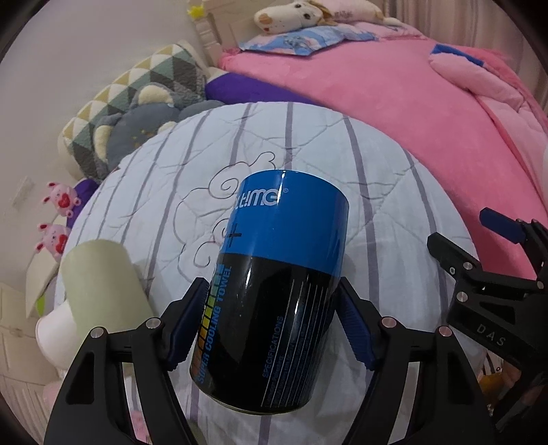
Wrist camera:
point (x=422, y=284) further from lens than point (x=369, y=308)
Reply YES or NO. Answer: YES
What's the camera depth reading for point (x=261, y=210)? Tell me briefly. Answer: Somewhere near 0.091 meters.
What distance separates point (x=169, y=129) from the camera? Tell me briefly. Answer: Maybe 0.290 meters.
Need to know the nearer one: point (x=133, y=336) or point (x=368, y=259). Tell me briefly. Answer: Pretty sure it's point (x=133, y=336).
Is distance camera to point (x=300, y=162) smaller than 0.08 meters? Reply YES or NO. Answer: NO
